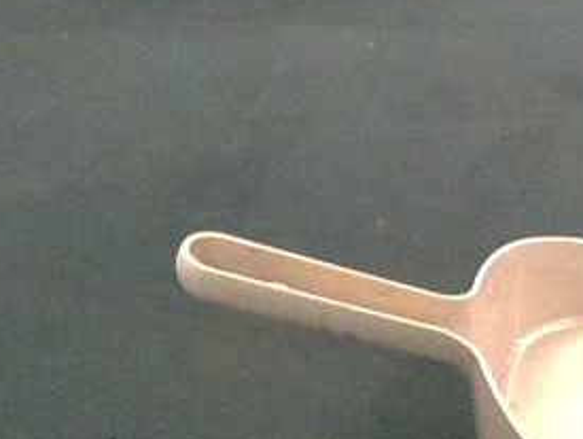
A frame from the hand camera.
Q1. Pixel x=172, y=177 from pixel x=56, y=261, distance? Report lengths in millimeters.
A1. 147 millimeters

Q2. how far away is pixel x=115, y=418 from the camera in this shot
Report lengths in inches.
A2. 16.2 inches

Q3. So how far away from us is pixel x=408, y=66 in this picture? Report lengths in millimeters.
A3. 940 millimeters

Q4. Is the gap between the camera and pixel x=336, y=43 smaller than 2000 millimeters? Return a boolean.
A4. true

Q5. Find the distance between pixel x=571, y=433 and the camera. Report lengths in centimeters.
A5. 37.6 centimeters

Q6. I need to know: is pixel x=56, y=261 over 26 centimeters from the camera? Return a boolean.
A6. true

